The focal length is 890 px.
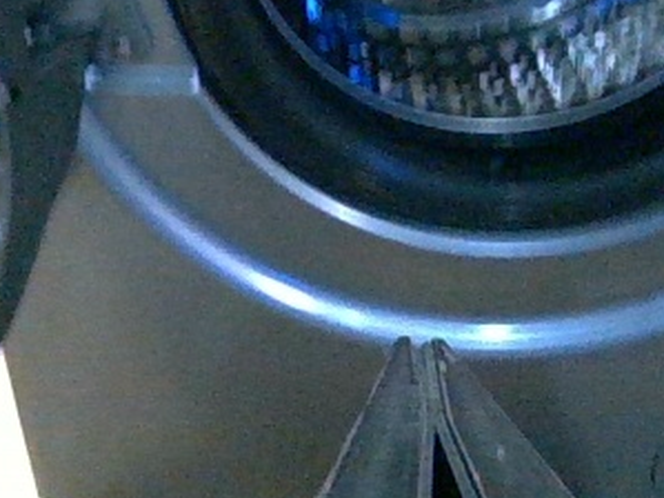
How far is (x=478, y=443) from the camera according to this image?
0.081 metres

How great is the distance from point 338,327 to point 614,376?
18.0 cm

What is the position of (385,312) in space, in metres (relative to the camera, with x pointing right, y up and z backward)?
(0.032, -0.038, -0.540)

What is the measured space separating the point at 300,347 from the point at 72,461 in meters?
0.200

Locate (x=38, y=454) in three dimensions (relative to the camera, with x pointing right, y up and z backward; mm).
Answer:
(-204, -143, -621)

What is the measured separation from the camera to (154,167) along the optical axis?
18.71 inches

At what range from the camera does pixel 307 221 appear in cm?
50.1

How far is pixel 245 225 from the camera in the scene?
50.2cm

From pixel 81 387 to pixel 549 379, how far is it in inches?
11.83

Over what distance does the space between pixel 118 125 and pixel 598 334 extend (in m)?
0.308

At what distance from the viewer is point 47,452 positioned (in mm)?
620

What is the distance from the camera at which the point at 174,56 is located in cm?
43.7

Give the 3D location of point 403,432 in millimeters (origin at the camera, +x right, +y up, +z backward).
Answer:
(6, -17, -82)

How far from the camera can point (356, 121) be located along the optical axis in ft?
1.681

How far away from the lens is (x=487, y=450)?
80mm

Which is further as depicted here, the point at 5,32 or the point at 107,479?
the point at 107,479

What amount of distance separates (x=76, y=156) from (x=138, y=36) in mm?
76

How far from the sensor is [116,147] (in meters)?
0.465

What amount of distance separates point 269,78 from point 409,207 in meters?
0.110
